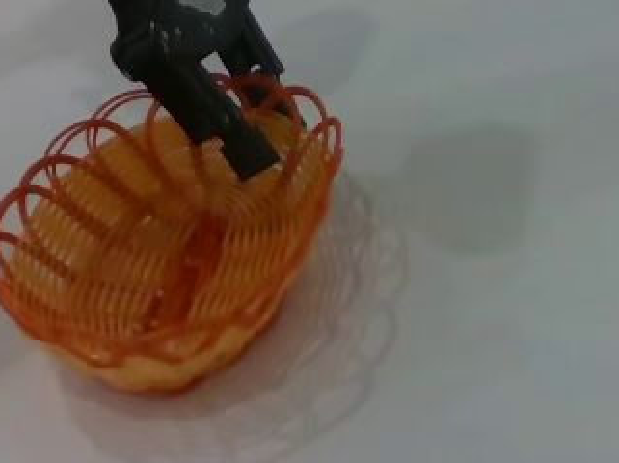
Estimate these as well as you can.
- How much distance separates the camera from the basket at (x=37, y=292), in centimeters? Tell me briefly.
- Relative to the camera, the basket at (x=37, y=292) sits at a depth of 43.2 cm.
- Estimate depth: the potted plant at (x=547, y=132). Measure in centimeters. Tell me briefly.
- I don't see a potted plant.
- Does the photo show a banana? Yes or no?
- no
